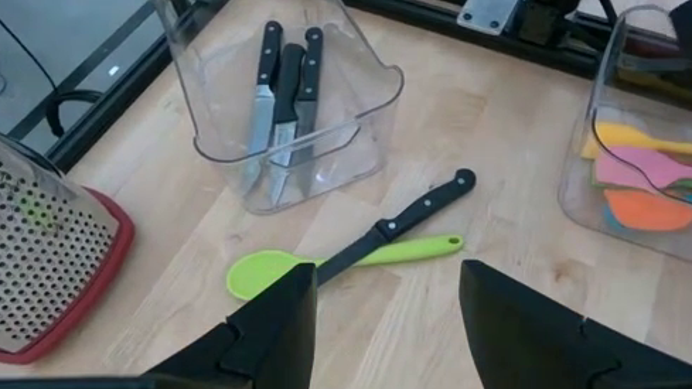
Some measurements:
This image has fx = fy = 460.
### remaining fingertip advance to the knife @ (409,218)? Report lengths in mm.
269mm.

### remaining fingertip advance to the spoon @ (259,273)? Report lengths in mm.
243mm.

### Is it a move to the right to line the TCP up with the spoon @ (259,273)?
Nope.

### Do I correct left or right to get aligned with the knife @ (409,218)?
Right.

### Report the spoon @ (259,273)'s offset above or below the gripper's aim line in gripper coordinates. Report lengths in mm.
Down 137mm.

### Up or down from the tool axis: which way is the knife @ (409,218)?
Down.

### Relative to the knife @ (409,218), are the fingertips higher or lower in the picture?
Lower.

